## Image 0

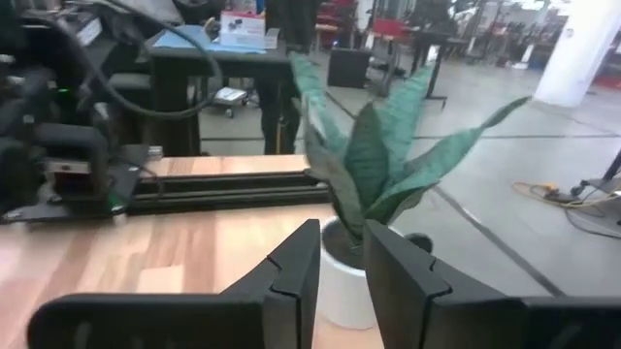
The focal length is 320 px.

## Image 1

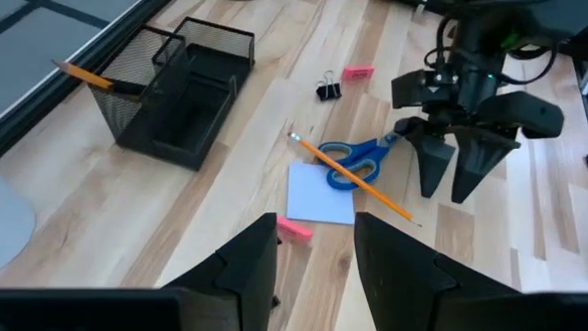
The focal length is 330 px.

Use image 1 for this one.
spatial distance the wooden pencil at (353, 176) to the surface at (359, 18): 0.370 m
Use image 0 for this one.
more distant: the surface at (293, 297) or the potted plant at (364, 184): the potted plant at (364, 184)
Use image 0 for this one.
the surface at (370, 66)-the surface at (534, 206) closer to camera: the surface at (534, 206)
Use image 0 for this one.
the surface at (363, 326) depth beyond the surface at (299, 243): 0.226 m
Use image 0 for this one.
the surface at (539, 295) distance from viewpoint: 1.524 m
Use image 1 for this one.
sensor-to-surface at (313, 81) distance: 0.499 m
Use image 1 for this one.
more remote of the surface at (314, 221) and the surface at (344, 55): the surface at (344, 55)
